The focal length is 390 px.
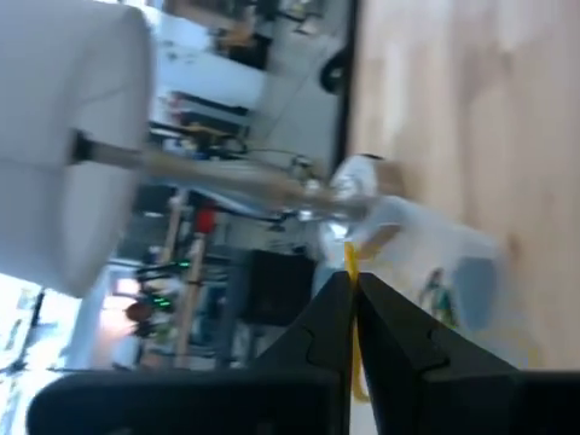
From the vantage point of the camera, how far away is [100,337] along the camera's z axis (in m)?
4.355

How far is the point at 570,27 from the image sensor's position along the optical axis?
23.8cm

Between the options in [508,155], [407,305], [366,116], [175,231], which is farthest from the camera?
[175,231]

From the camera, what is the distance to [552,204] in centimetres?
22.5

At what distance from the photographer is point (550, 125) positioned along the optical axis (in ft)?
0.781

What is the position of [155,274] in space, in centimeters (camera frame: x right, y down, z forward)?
(-114.4, 49.2, 342.4)

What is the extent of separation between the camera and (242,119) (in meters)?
5.046

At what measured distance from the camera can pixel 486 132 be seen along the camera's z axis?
294mm

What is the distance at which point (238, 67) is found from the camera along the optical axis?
4.857 m

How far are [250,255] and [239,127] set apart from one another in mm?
2705

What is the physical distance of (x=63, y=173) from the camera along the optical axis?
9.65 inches

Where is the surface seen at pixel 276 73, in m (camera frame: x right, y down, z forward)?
(-0.161, -1.749, 4.778)

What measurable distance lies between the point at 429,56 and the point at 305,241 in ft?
8.670

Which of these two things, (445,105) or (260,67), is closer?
(445,105)

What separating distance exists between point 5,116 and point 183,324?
9.048ft

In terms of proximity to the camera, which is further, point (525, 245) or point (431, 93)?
point (431, 93)

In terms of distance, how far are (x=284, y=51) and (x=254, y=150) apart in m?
1.312

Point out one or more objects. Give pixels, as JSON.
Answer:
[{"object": "thin yellow rubber band", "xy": [351, 268]}]
